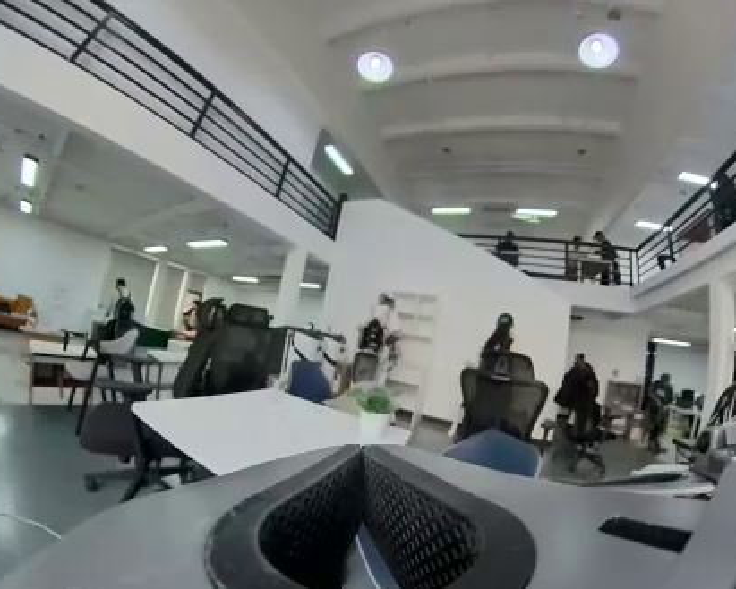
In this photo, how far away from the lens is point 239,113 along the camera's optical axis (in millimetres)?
2934

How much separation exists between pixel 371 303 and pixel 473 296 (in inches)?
61.86

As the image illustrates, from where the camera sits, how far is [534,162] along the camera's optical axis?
5797 mm

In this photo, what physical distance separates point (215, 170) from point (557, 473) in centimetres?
498.7

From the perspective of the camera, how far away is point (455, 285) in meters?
3.977

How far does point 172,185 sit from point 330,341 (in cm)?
306.9

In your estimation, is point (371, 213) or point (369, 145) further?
point (369, 145)

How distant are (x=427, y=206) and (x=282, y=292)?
621.3 centimetres

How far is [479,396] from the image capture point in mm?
1506

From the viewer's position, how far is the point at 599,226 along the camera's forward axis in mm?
6166

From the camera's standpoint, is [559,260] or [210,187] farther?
[559,260]

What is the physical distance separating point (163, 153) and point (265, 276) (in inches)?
204.81

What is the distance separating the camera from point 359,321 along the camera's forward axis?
170.70 inches

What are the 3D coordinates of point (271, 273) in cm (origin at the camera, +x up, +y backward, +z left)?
(59.2, -694.1, 256.0)

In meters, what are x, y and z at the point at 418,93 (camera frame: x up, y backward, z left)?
(4.228, -5.027, -1.077)

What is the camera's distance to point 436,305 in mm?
3945

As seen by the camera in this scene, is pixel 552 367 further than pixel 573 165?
No

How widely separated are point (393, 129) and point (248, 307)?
598.7cm

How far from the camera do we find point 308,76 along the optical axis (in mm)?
3858

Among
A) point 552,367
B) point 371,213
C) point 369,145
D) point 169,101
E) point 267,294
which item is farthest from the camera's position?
point 267,294

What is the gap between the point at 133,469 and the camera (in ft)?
3.207

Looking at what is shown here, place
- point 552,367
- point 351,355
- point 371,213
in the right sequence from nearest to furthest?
point 552,367 → point 351,355 → point 371,213

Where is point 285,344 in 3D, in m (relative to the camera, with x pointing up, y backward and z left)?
(-0.639, -3.333, 1.055)
